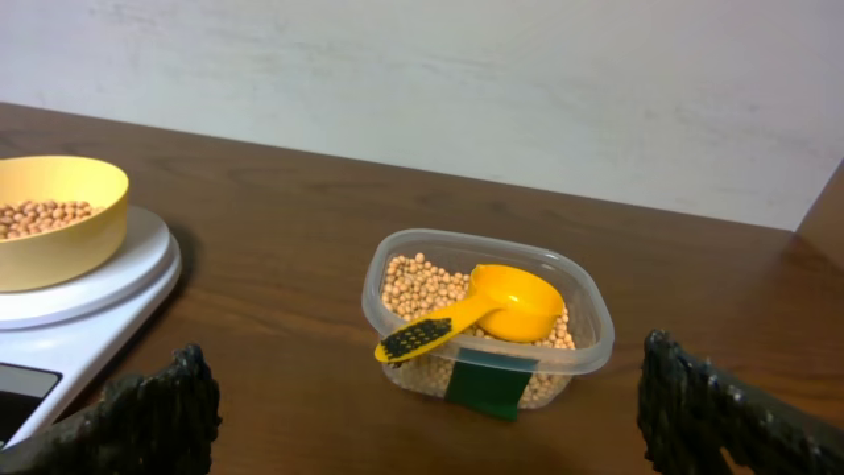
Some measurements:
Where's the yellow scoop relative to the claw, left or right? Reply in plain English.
Aligning the TCP with the yellow scoop requires a shift to the right.
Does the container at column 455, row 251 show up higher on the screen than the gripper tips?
Yes.
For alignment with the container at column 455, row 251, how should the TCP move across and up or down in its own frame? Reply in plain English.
The alignment correction needed for the container at column 455, row 251 in the gripper's frame is 0.028 m right and 0.079 m down.
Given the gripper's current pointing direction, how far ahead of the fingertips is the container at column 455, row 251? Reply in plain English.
In the pointing direction, the distance still to close between the jaws and the container at column 455, row 251 is 0.227 m.
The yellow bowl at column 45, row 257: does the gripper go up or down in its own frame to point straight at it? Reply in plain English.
For pointing at the yellow bowl at column 45, row 257, the required vertical shift in the gripper's frame is down.
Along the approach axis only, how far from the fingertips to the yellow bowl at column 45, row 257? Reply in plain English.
The axial distance from the jaws to the yellow bowl is 0.147 m.
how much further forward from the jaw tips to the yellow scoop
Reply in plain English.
To be level with the yellow scoop, the gripper must still advance 0.172 m.
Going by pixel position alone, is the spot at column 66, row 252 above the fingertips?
Yes.
